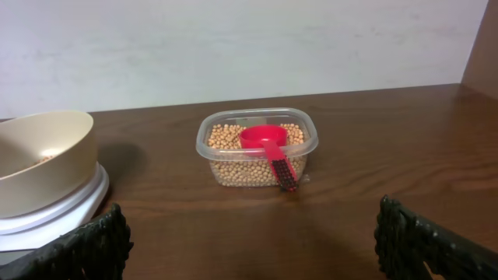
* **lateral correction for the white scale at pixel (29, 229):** Left.
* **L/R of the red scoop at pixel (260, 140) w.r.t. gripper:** Right.
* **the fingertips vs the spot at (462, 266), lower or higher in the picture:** Higher.
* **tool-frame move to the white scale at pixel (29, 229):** Left: 24.3 centimeters, down: 13.8 centimeters, forward: 13.8 centimeters.
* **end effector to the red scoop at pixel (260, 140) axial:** 22.6 centimeters.
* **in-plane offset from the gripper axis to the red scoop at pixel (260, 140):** Right: 1.6 centimeters, down: 6.7 centimeters.
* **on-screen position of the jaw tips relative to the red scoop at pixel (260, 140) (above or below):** Below.
